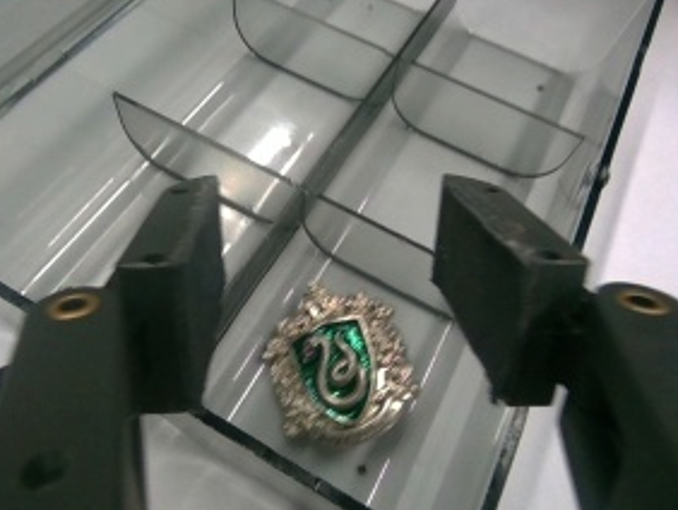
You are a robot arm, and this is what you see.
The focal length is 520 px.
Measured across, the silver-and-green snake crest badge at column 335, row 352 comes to 35 mm.
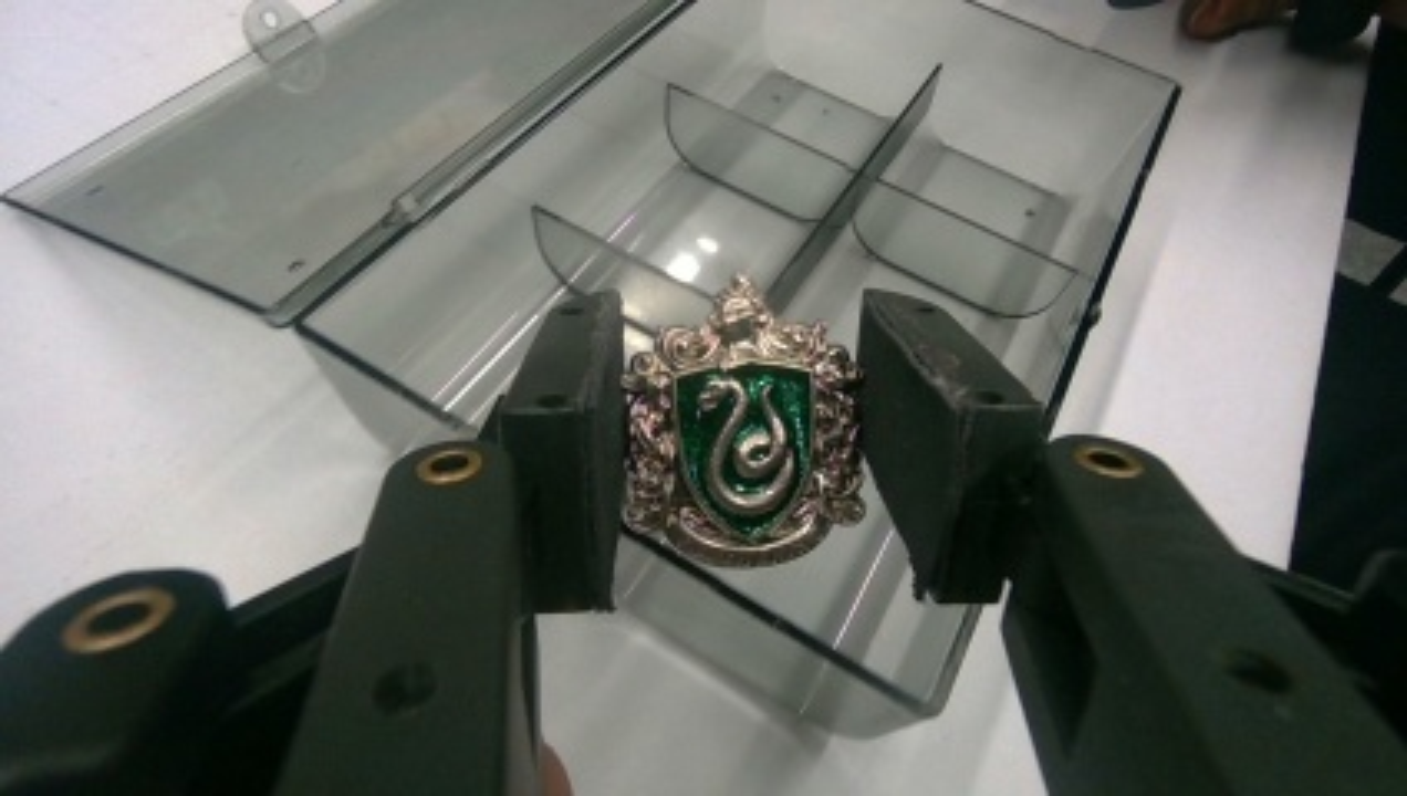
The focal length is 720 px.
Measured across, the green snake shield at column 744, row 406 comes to 17 mm.
